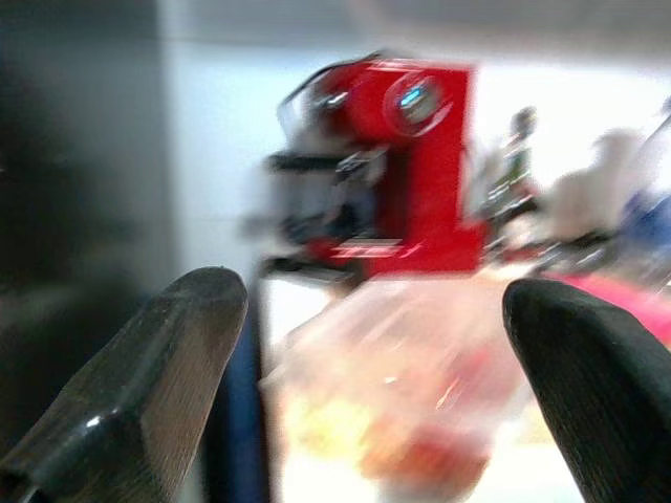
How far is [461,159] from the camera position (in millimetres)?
564

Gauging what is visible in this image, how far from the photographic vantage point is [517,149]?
729 mm

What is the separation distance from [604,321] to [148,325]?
0.076 meters

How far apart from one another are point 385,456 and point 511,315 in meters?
0.187

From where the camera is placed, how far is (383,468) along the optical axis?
248mm

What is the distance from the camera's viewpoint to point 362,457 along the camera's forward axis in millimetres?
254

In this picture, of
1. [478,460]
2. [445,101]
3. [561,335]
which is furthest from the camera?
[445,101]

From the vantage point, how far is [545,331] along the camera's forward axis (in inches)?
3.31

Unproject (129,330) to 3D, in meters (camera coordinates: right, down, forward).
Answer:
(-0.034, 0.013, 0.069)

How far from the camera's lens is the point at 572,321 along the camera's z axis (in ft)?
0.249

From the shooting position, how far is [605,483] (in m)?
0.066

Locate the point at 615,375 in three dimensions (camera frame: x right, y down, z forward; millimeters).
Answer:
(42, 19, 64)

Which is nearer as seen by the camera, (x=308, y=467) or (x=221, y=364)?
(x=221, y=364)

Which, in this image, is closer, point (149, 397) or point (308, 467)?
point (149, 397)

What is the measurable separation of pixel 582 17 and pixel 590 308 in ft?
3.177

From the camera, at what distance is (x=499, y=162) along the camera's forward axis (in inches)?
27.42

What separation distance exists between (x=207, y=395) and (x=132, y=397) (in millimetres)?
26

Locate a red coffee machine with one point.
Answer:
(409, 167)
